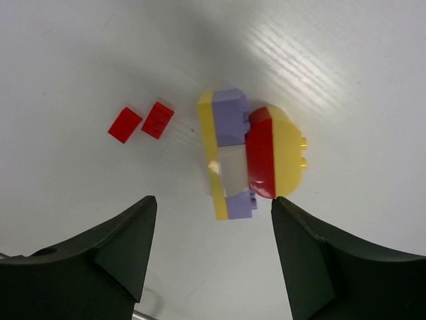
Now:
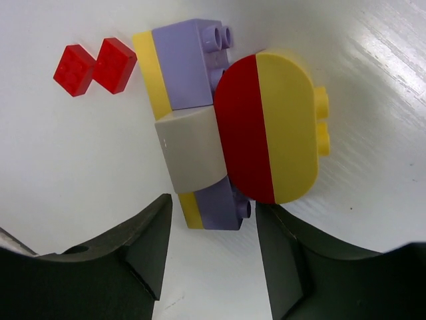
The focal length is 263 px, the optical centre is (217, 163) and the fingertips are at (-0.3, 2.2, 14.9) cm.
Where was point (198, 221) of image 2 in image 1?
[225, 214]
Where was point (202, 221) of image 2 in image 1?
[227, 213]
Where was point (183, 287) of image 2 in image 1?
[204, 272]
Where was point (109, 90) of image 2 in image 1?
[154, 137]
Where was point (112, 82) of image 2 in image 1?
[157, 131]
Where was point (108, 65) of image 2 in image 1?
[155, 120]
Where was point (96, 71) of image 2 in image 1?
[144, 125]
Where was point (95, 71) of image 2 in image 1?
[144, 125]
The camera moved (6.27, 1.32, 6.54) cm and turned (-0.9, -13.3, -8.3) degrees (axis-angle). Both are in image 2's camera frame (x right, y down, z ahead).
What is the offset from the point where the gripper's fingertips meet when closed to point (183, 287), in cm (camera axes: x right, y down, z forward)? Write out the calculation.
In image 1: (204, 272)
Lens distortion: small
With the camera's turn undone = (204, 272) rotated by (0.9, 13.3, 8.3) degrees = (250, 270)
Shift in x = 250 - 183 = 67 px
Pixels from centre = 250 - 217 = 33 px
Depth = (focal length * move right - pixels from centre * move ahead) / shift = (263 * 6.27 - 33 * 6.54) / 67 = (1649.01 - 215.82) / 67 = 1433.19 / 67 = 21.4 cm
Right of the camera ≈ -2.8 cm
Down from the camera ≈ 10.2 cm
Offset = (right, down, depth) - fingertips = (-2.8, 10.2, 21.4) - (-0.3, 2.2, 14.9) = (-2.5, 8.0, 6.5) cm
Between the fingers? no
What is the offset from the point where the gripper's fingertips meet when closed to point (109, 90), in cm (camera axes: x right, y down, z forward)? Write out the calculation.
In image 1: (154, 137)
Lens distortion: small
With the camera's turn undone = (154, 137) rotated by (0.9, 13.3, 8.3) degrees = (221, 129)
Shift in x = 221 - 109 = 112 px
Pixels from centre = 221 - 217 = 4 px
Depth = (focal length * move right - pixels from centre * move ahead) / shift = (263 * 6.27 - 4 * 6.54) / 112 = (1649.01 - 26.16) / 112 = 1622.85 / 112 = 14.5 cm
Right of the camera = (x - centre x) * depth / focal length = (109 - 217) * 14.5 / 263 = -6.0 cm
Down from the camera = (y - centre y) * depth / focal length = (90 - 163) * 14.5 / 263 = -4.0 cm
Offset = (right, down, depth) - fingertips = (-6.0, -4.0, 14.5) - (-0.3, 2.2, 14.9) = (-5.7, -6.2, -0.4) cm
Between the fingers? no
